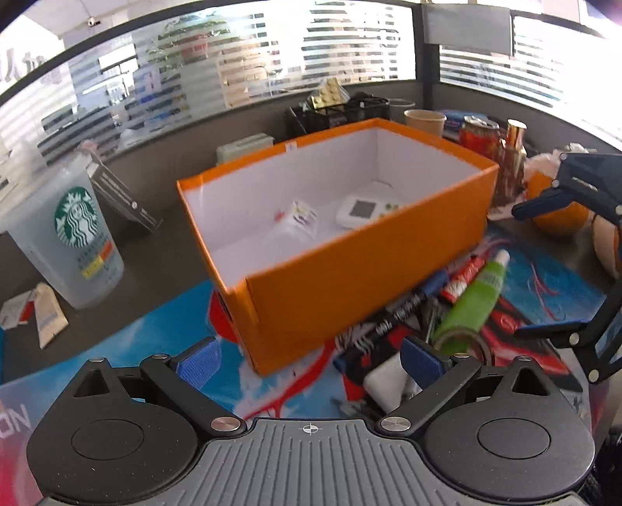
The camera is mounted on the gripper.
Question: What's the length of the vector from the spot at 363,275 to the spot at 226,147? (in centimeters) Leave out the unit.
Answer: 37.5

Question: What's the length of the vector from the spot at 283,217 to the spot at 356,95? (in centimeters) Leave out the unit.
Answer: 38.9

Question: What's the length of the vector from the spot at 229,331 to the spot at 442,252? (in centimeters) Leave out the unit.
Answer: 21.2

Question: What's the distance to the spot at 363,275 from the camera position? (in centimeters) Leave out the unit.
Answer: 20.4

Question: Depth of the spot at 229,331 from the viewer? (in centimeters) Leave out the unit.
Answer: 26.0

